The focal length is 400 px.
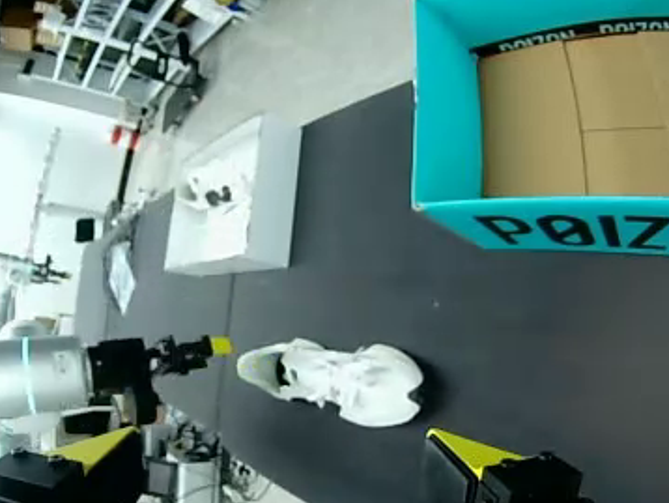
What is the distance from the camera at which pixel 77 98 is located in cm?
422.4

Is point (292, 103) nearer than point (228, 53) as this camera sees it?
Yes

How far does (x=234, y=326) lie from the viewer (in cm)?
82.7

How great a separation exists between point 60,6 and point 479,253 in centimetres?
484.9

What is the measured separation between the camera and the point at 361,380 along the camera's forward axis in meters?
0.456

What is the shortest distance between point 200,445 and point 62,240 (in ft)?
11.225

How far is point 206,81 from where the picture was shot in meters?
3.504

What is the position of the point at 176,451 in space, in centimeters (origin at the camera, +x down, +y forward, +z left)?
(119.5, 202.2, 93.4)

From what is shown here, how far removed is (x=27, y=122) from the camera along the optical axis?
3794 millimetres

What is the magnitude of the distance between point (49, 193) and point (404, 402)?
5.168 m

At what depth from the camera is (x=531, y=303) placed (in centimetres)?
40.9

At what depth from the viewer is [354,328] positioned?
1.942 feet

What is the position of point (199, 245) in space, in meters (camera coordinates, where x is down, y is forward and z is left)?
(-0.019, 0.998, 0.354)

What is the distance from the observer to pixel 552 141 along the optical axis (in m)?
0.415

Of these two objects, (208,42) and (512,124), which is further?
(208,42)

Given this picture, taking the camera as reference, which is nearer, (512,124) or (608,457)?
(608,457)

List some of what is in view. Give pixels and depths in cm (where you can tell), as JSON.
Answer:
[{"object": "sneaker", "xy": [335, 378], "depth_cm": 47.3}, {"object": "shoebox", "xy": [621, 109]}]

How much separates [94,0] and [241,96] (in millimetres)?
1901
